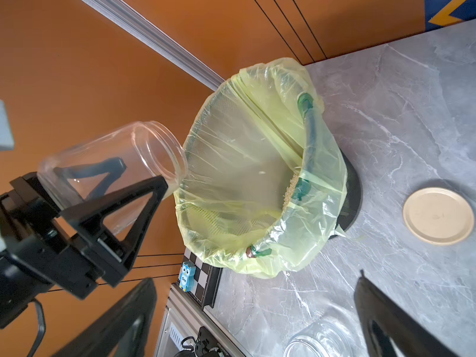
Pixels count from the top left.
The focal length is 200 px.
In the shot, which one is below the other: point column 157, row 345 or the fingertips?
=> In the shot, point column 157, row 345 is below the fingertips.
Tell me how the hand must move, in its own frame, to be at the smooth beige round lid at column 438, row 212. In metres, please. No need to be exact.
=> Go 0.28 m right, 0.10 m down and 0.19 m forward.
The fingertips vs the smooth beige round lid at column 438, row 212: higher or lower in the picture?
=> In the picture, the fingertips appear lower than the smooth beige round lid at column 438, row 212.
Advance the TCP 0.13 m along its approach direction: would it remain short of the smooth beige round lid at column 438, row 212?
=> Yes.
